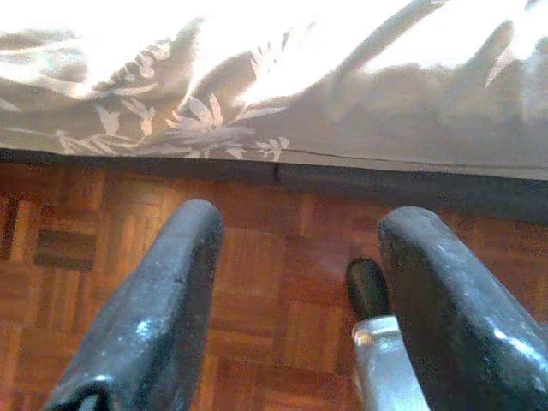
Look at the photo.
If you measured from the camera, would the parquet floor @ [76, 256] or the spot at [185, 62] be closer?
the spot at [185, 62]
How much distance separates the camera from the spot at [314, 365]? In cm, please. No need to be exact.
68 centimeters
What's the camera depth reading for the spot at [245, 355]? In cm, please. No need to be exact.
70 centimeters
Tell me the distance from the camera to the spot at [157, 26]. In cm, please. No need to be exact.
25 centimeters
